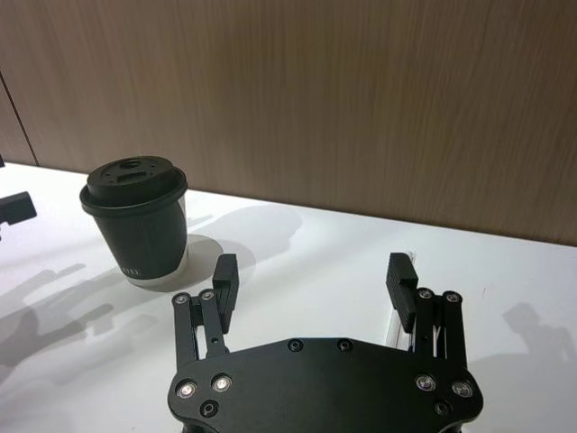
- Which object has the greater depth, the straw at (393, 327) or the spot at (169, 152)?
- Between the straw at (393, 327) and the spot at (169, 152), the one lying at greater depth is the spot at (169, 152).
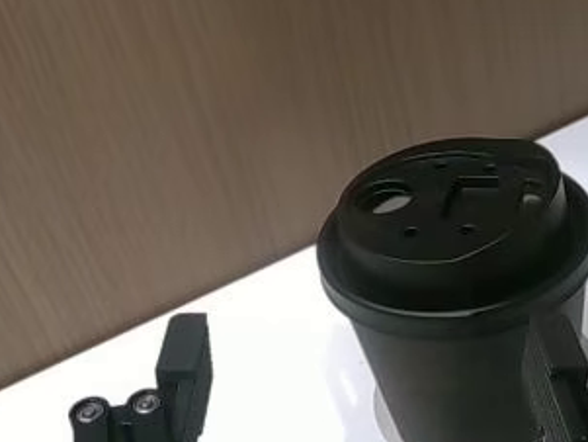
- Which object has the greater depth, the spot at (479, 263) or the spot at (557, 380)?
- Between the spot at (479, 263) and the spot at (557, 380), the one lying at greater depth is the spot at (479, 263).
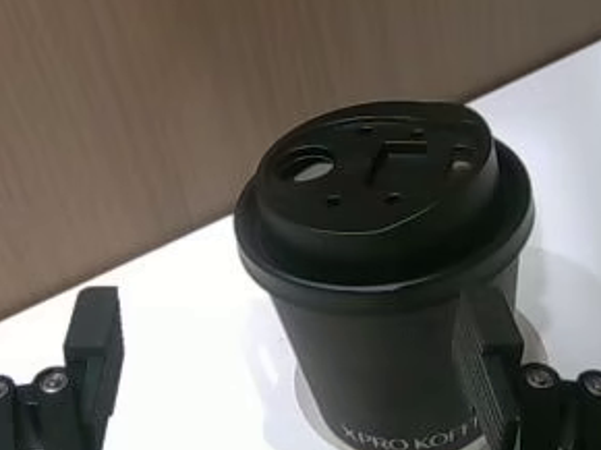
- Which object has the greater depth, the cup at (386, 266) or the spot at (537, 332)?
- Between the cup at (386, 266) and the spot at (537, 332), the one lying at greater depth is the spot at (537, 332).
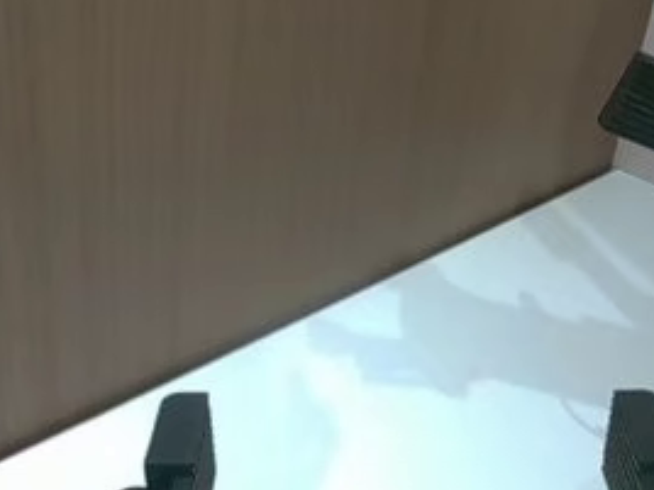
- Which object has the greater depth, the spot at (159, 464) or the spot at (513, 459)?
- Between the spot at (159, 464) and the spot at (513, 459), the one lying at greater depth is the spot at (513, 459).
